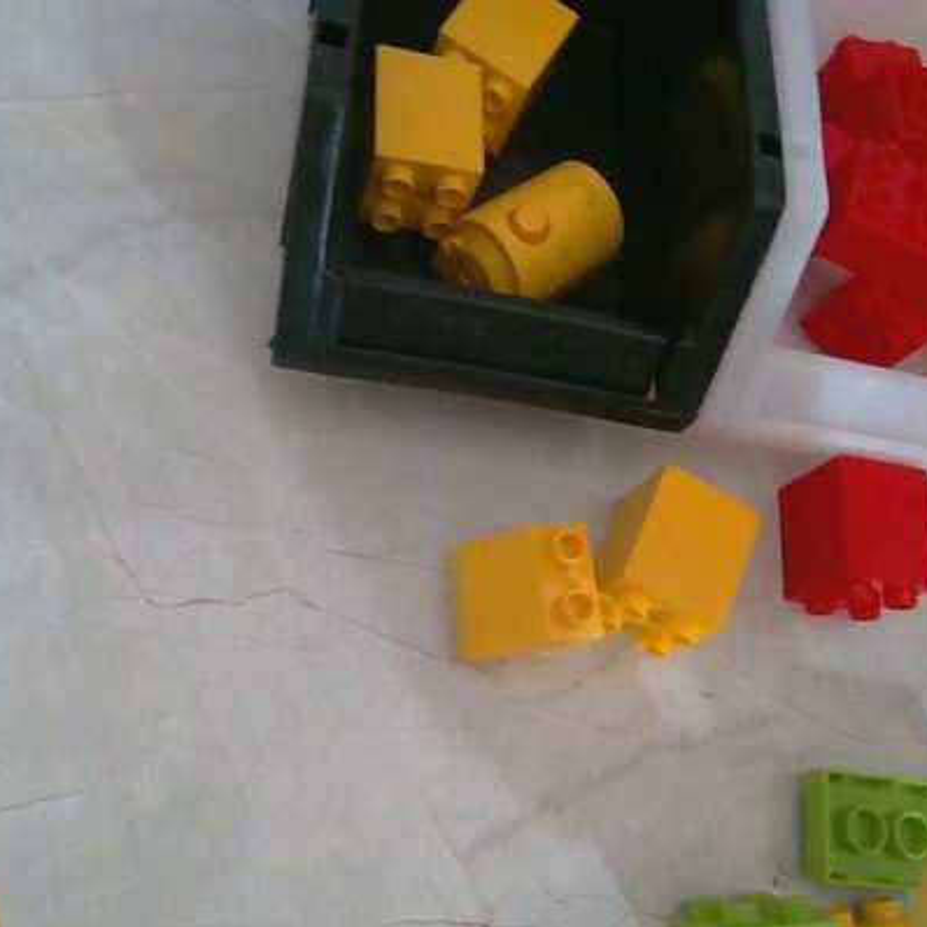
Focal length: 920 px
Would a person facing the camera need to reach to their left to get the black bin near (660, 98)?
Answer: yes
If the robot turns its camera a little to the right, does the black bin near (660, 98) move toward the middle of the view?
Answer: yes
